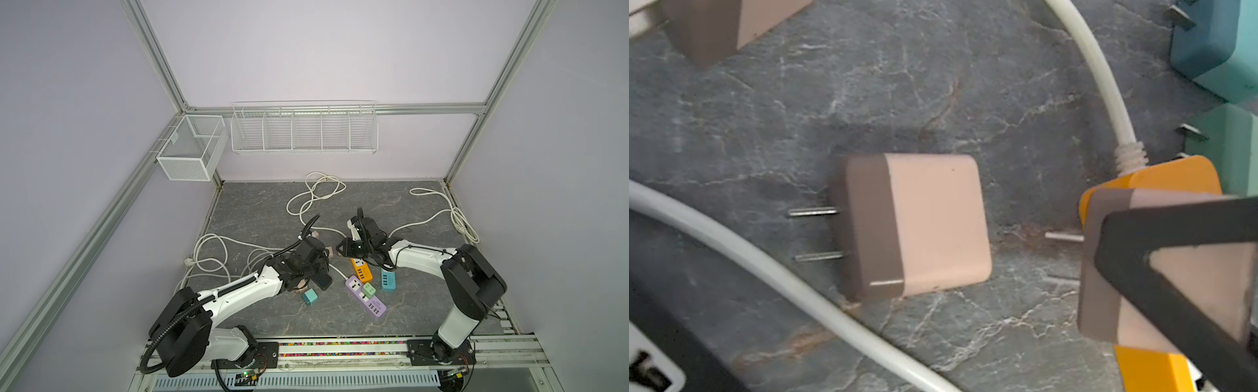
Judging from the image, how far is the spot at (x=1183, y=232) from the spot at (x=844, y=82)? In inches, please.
5 inches.
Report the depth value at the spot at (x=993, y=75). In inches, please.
9 inches.
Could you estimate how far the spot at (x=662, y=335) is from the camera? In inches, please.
5 inches.
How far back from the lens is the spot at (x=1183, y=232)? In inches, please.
5 inches.
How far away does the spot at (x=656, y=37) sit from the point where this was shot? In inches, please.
7 inches.
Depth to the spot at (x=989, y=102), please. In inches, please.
9 inches.
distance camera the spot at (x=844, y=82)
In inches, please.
8 inches.
